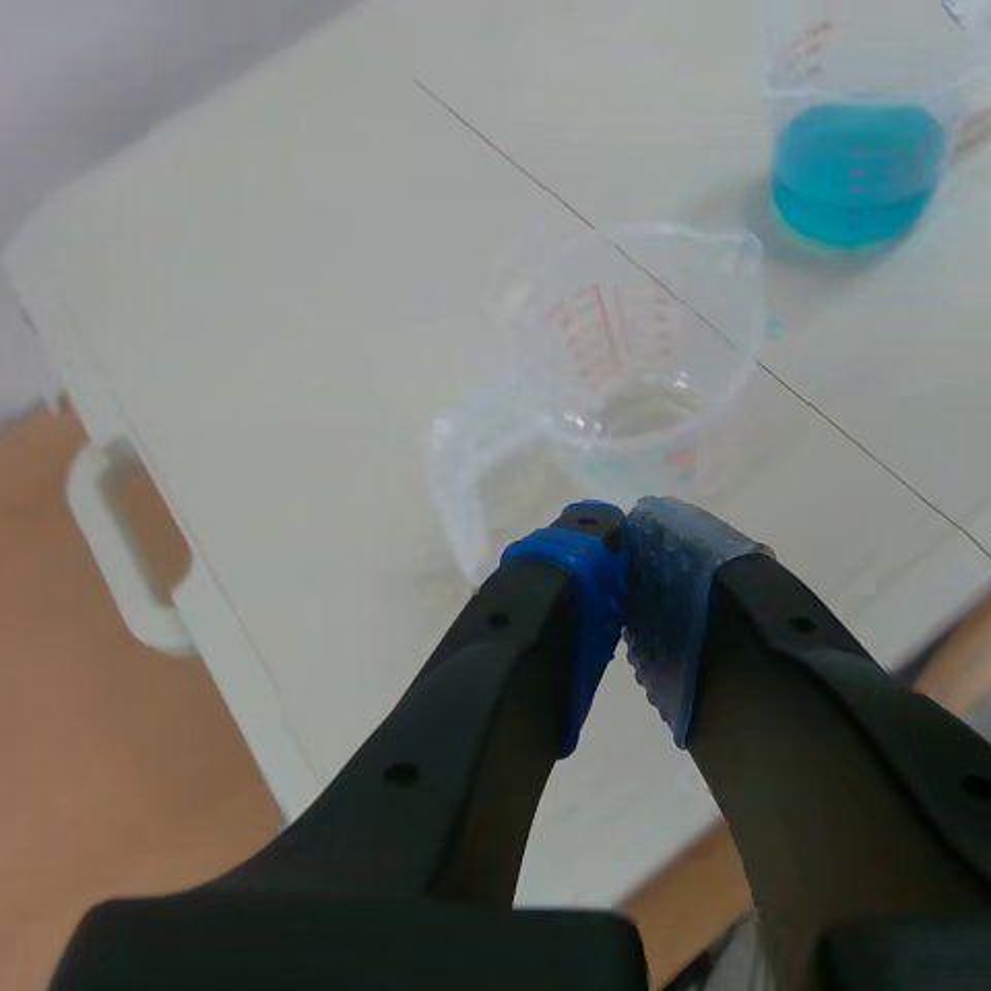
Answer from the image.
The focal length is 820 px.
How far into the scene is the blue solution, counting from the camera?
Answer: 34.2 centimeters.
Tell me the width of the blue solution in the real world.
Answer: 7.4 centimeters.
